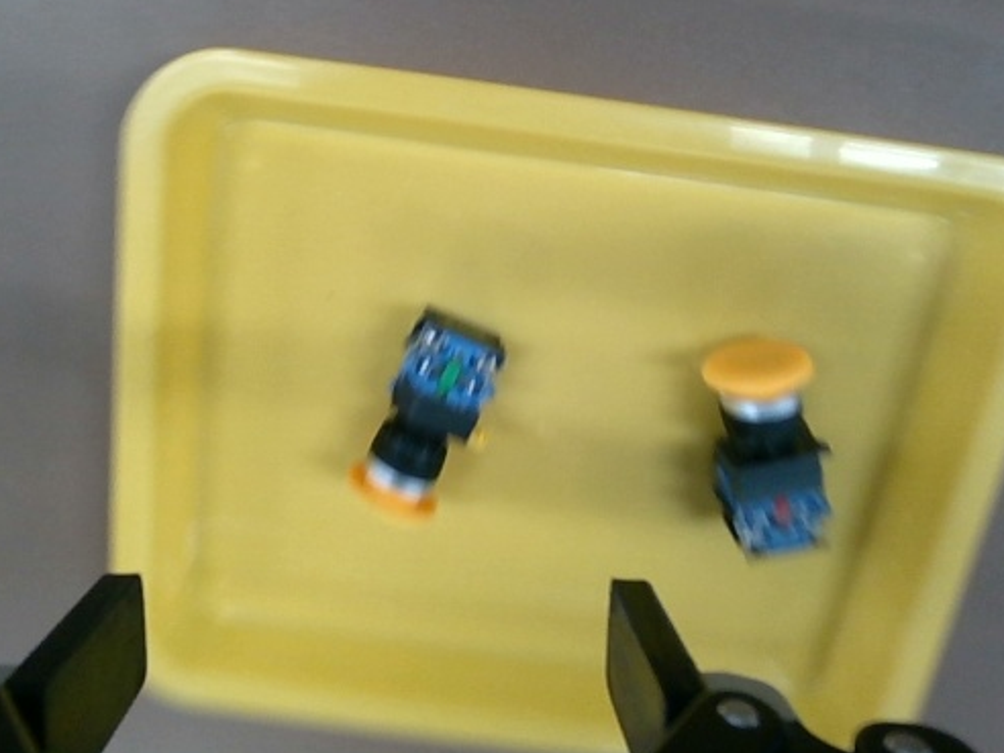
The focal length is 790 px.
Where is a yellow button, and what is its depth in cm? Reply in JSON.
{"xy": [760, 368], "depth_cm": 29.1}
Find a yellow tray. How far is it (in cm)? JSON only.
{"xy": [311, 203], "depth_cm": 30.1}
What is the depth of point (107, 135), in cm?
29.7
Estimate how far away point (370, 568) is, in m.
0.342
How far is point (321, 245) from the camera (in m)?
0.306
